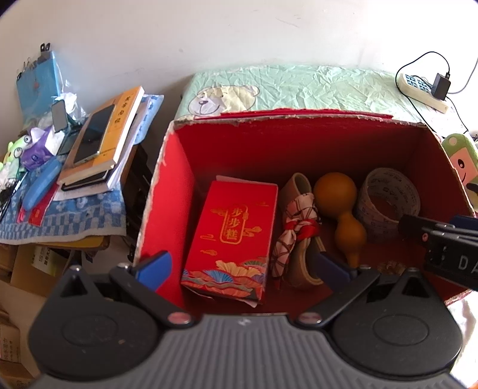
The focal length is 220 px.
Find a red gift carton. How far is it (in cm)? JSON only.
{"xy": [228, 258], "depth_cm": 21.1}
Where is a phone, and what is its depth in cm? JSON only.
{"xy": [90, 143], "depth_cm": 35.8}
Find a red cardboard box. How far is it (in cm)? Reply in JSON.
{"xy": [268, 147], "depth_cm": 23.2}
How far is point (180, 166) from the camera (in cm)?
22.2
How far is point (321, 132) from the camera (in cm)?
21.2
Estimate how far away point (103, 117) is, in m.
0.402
